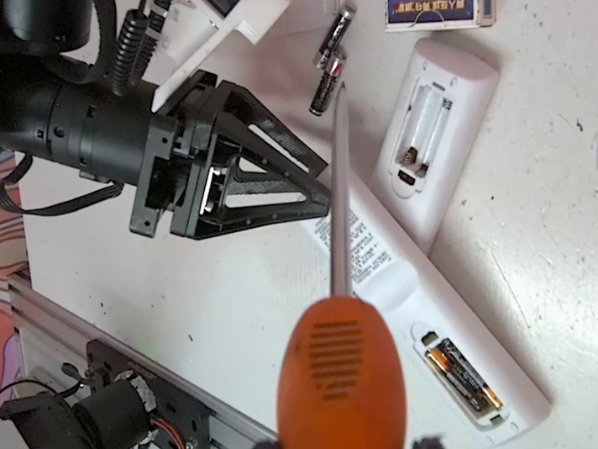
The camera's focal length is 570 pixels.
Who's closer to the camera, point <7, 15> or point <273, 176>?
Point <7, 15>

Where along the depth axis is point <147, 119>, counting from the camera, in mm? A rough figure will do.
306 millimeters

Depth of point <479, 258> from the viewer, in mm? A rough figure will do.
330 millimeters

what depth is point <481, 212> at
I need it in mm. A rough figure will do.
321 millimeters

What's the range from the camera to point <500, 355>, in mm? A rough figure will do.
324 millimeters

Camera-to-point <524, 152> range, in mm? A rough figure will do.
294 millimeters

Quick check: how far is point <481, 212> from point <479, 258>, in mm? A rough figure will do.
27 millimeters

